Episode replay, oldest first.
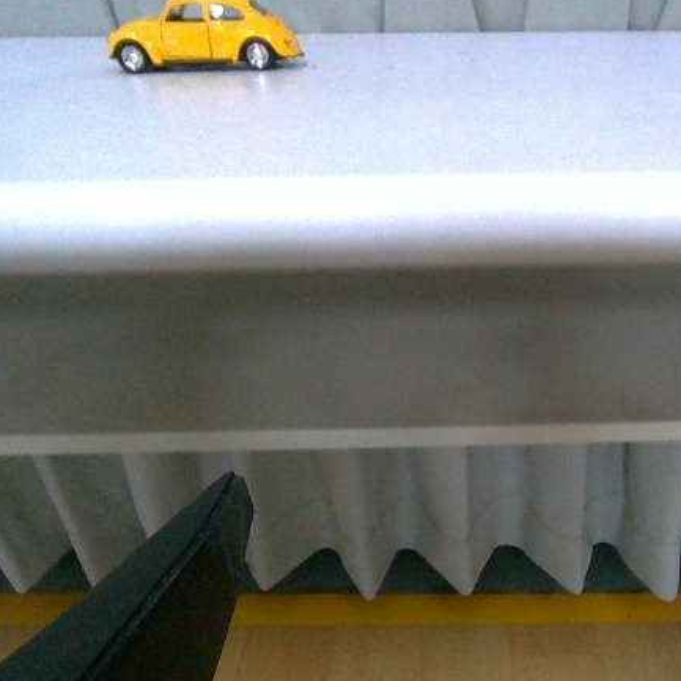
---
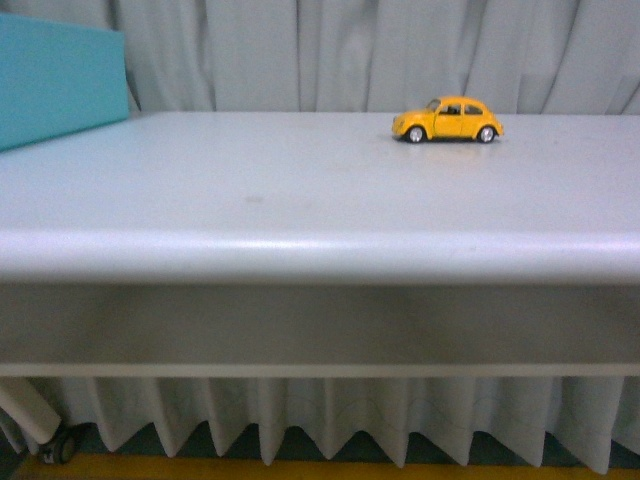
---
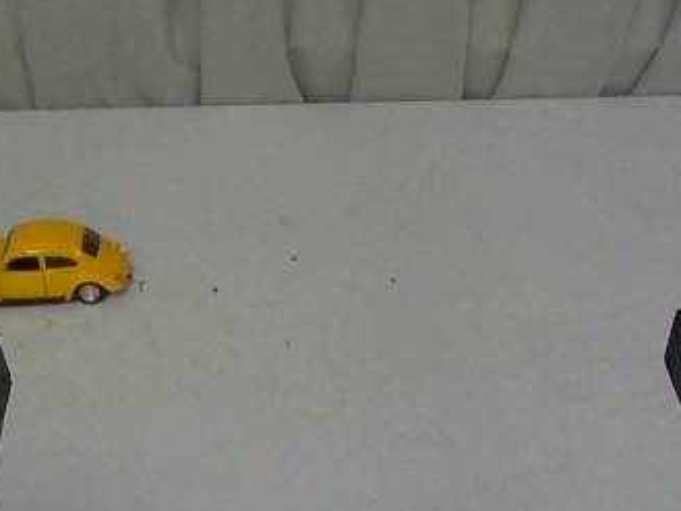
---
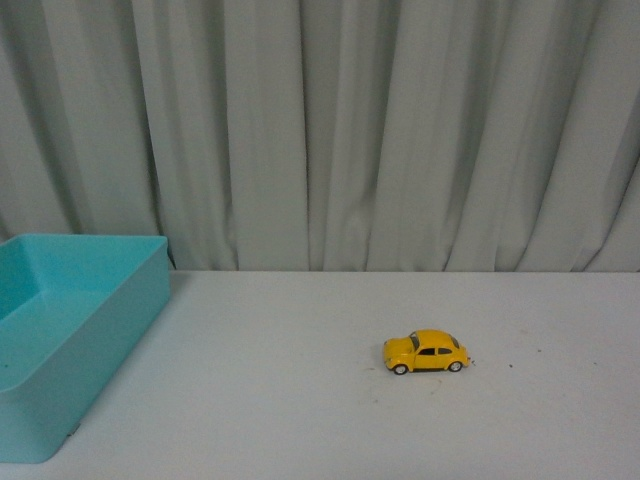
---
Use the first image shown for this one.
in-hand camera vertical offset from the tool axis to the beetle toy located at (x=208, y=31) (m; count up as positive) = +0.042
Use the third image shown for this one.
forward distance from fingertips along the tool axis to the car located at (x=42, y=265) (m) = 0.289
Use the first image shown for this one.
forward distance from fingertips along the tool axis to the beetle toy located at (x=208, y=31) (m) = 0.340
